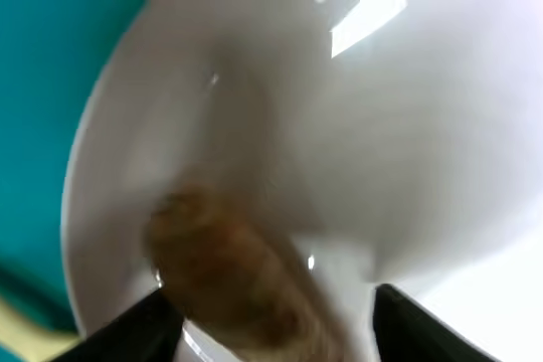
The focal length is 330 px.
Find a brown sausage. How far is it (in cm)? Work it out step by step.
Location: (234, 272)
Edges: (199, 326), (278, 258)
Apparent span = √((278 − 199)² + (326 − 258)²) = 104 px
True span ≈ 2.8 cm
Distance = focal length × true span ÷ apparent span = 330 × 2.8 ÷ 104 = 8.9 cm
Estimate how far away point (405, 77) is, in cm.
8.3
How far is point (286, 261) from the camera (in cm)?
9.8
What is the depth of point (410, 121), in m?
0.089
